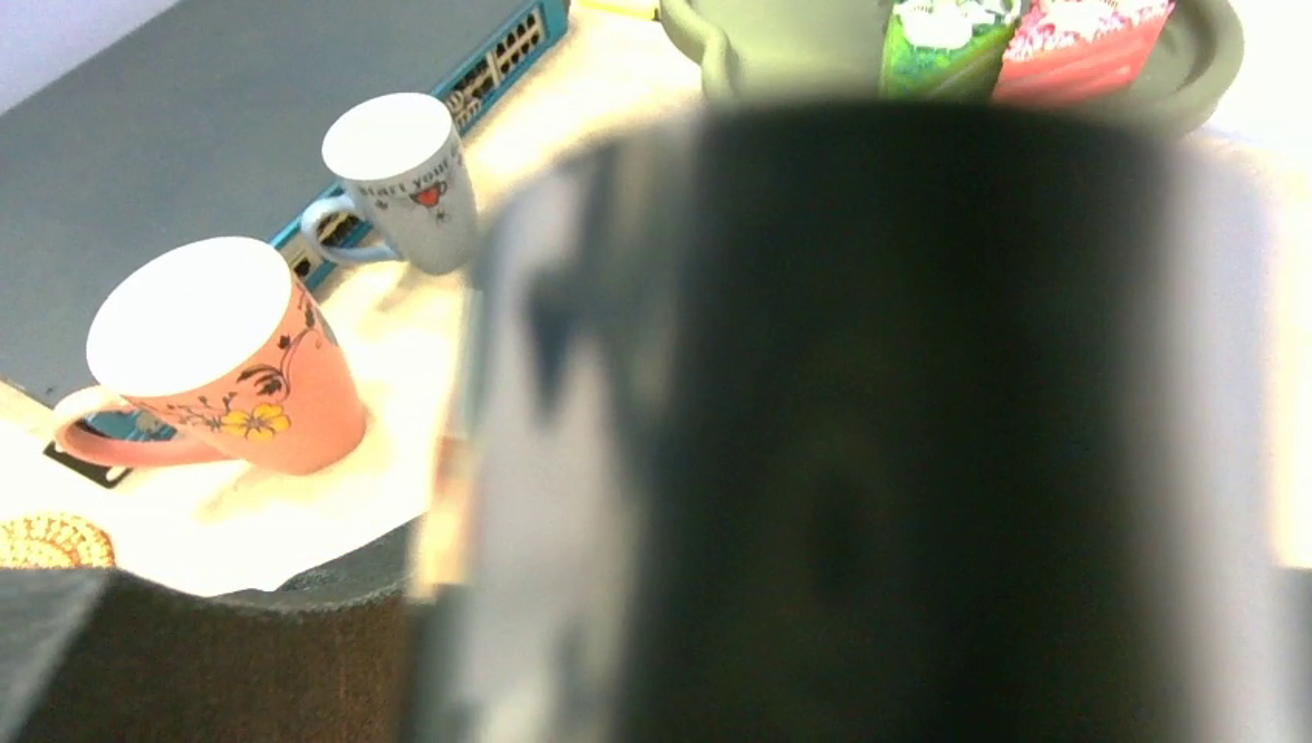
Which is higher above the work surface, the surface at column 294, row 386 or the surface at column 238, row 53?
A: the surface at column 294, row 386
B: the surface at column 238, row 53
A: the surface at column 294, row 386
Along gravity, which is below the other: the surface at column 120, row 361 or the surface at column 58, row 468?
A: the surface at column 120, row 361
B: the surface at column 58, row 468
B: the surface at column 58, row 468
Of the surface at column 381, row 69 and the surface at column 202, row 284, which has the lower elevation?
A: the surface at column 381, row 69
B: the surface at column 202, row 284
A: the surface at column 381, row 69
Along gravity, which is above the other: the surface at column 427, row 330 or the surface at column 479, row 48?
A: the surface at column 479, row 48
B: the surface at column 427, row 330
A: the surface at column 479, row 48
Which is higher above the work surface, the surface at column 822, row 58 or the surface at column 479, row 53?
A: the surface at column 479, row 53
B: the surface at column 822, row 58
B: the surface at column 822, row 58
